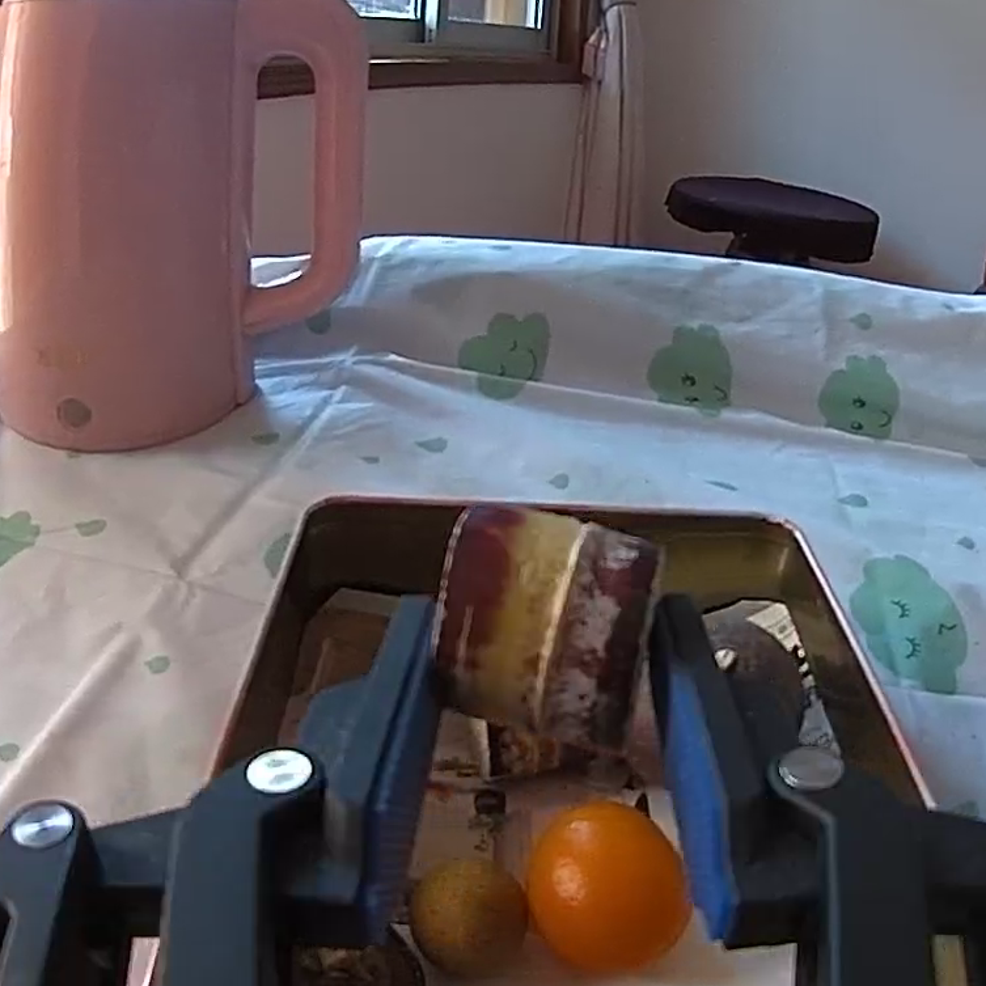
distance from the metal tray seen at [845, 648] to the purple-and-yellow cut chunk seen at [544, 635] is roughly 12.1 cm
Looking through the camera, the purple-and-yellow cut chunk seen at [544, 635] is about 10.2 cm away.
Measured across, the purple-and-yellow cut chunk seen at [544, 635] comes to 2.8 cm.
